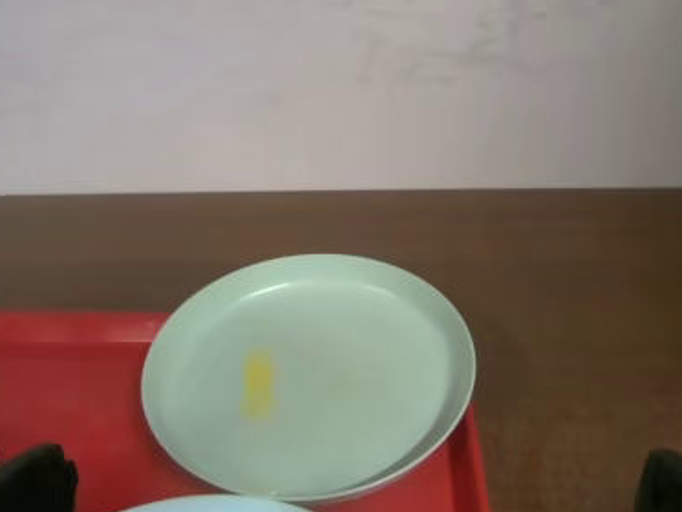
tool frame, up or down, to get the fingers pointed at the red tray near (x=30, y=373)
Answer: down
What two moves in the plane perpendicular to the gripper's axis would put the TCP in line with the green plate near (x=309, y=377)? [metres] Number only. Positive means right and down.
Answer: (-0.026, 0.137)
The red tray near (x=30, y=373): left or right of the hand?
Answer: left
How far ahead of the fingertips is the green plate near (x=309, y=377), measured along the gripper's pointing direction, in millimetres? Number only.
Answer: 217
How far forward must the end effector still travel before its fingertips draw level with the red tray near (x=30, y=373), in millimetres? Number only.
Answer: 235
